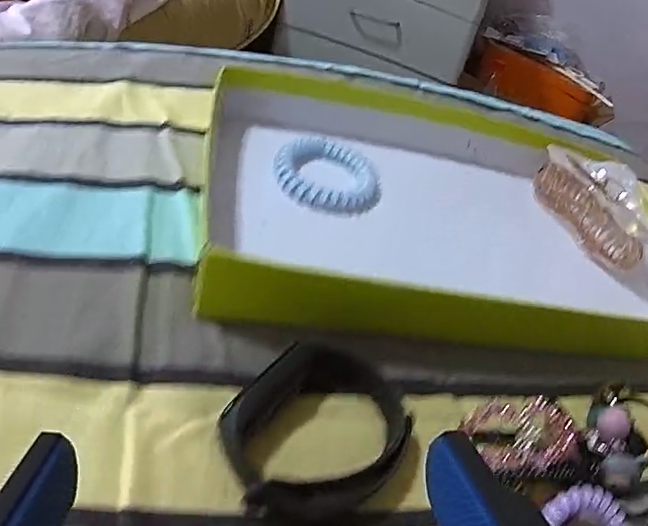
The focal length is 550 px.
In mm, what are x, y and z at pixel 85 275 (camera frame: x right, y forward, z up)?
(-91, 197, -4)

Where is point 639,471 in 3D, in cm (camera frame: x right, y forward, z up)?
(12.8, 18.1, -7.9)

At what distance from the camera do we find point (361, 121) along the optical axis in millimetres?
311

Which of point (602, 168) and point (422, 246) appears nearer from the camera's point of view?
point (422, 246)

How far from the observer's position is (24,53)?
31.2 centimetres

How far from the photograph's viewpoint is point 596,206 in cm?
28.8

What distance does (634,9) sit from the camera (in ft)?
3.814

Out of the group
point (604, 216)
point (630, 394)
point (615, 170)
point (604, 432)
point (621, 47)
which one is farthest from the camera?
point (621, 47)

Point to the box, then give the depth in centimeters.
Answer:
[437,313], 20.5 centimeters

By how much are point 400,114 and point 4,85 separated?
23.8cm

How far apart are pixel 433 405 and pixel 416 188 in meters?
0.134

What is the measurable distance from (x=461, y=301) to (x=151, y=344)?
113 millimetres

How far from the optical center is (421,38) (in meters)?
0.984

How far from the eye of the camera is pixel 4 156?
23.4cm

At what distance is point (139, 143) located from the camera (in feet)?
0.869

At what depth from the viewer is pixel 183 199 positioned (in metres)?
0.241

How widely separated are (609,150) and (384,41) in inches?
26.33

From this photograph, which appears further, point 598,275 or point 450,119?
point 450,119
